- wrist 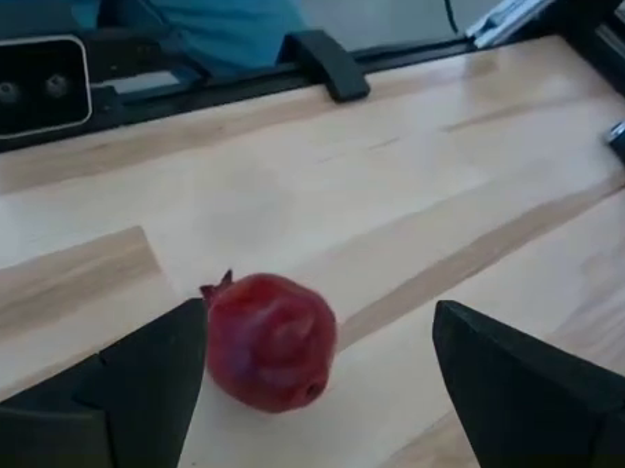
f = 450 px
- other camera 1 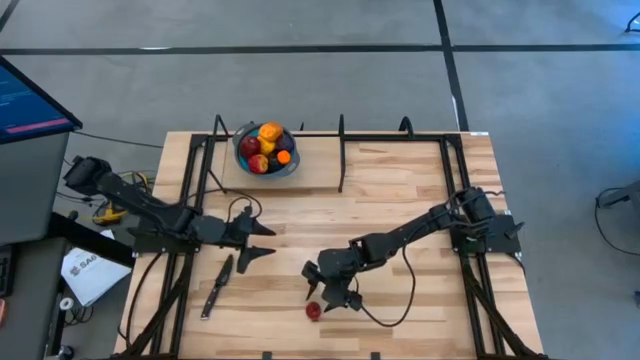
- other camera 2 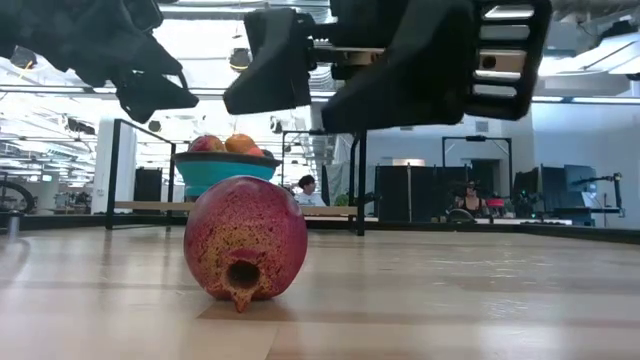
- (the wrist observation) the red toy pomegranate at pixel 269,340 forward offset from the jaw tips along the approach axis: 2.3 cm
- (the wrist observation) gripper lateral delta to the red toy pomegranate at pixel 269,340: left: 1.4 cm
